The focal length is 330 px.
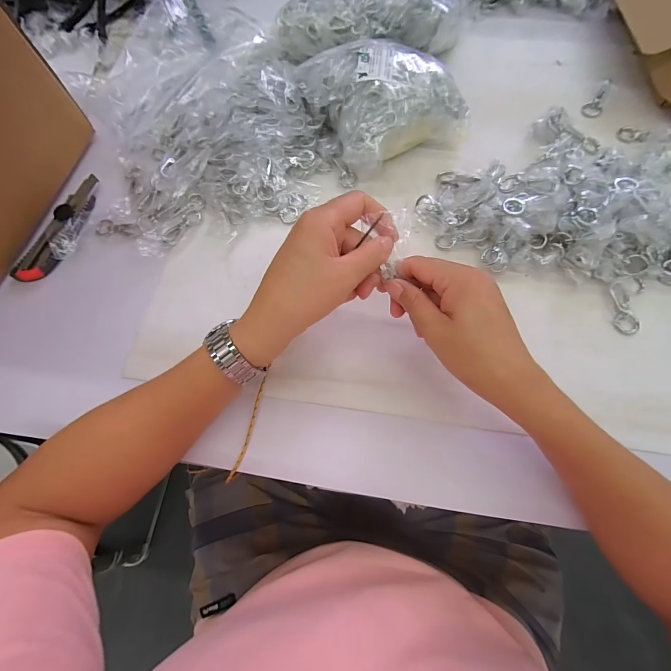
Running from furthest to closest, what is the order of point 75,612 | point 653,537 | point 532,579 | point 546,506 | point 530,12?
point 530,12, point 532,579, point 546,506, point 653,537, point 75,612

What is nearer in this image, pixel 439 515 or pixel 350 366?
pixel 350 366

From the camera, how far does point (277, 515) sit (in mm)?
446

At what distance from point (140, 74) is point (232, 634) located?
648mm

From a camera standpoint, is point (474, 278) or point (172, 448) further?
point (172, 448)

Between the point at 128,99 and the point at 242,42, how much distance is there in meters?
0.18

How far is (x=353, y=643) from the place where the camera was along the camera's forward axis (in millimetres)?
237

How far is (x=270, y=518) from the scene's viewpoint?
0.45m

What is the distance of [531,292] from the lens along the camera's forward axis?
0.37 metres

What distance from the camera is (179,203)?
16.48 inches

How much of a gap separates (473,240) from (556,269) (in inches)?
3.70

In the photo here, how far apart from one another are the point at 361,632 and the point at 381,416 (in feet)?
0.56

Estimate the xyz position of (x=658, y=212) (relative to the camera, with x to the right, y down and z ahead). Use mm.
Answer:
(333, -127, 344)

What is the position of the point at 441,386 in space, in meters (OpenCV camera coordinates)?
(0.108, 0.051, 0.339)

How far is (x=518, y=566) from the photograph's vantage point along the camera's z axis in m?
0.43

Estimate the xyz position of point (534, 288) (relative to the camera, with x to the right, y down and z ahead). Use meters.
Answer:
(0.221, -0.053, 0.371)

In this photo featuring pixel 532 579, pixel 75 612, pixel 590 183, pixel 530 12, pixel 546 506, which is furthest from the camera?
pixel 530 12

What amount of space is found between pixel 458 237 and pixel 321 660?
0.40 meters

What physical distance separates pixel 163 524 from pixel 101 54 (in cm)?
111.1

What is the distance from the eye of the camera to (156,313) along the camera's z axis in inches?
14.80

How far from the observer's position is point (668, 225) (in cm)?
35.0

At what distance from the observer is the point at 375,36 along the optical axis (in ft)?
1.38
